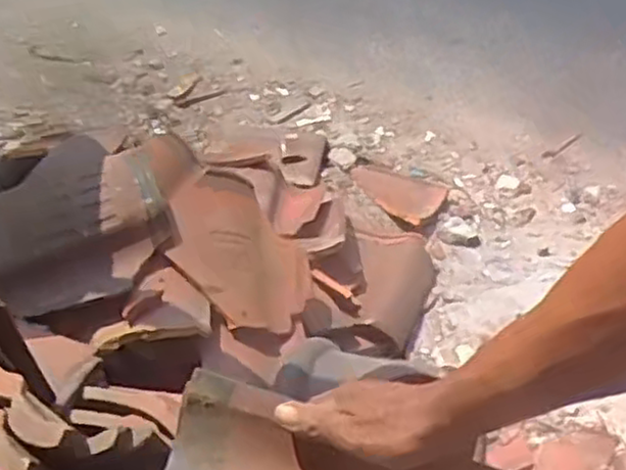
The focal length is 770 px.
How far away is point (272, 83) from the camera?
2454 millimetres

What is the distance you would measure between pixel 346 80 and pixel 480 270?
0.912m

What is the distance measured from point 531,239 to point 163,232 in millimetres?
947

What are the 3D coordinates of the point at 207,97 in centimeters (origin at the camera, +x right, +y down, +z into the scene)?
(-32.3, -42.2, 234.9)

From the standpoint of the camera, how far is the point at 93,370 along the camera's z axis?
1163mm

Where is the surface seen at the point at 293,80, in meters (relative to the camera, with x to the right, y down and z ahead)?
(-0.063, -0.502, 2.488)

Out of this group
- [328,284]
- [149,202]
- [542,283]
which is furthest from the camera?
[542,283]

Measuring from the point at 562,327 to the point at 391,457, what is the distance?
0.166m

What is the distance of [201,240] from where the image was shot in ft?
4.506

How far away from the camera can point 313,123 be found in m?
2.233

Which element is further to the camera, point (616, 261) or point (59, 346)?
point (59, 346)

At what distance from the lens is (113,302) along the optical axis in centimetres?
124.1

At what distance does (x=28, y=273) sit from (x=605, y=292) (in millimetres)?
1083

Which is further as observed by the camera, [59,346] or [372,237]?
[372,237]

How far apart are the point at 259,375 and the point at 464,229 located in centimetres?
76.1

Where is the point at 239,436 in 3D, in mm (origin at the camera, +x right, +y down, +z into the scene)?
(-59, 161, 611)

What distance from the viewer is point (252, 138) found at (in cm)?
211.3

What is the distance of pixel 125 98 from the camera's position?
2336mm

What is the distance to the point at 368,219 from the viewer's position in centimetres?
182.3

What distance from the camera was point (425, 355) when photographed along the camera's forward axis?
4.867 ft

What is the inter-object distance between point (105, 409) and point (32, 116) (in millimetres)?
1373

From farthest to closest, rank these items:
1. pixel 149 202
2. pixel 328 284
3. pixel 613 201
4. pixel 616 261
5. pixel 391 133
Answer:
1. pixel 391 133
2. pixel 613 201
3. pixel 328 284
4. pixel 149 202
5. pixel 616 261
